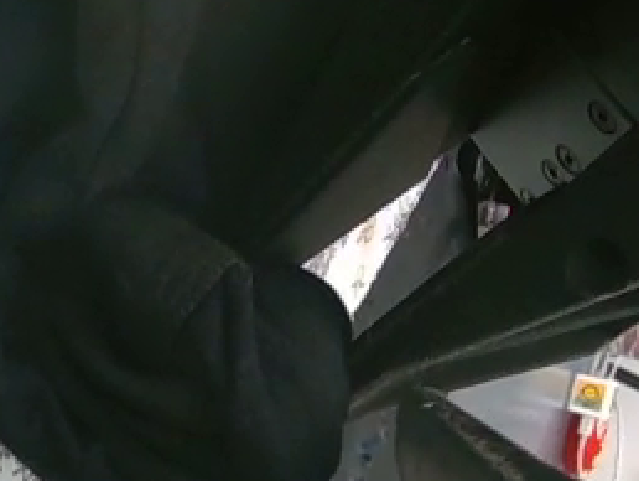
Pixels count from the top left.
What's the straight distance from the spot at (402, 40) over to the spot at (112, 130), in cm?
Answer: 4.7 centimeters.
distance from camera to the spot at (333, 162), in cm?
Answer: 16.3 centimeters.
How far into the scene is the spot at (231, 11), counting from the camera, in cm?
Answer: 14.8 centimeters.
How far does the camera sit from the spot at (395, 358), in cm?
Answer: 16.3 centimeters.
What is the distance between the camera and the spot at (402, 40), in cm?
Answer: 15.3 centimeters.
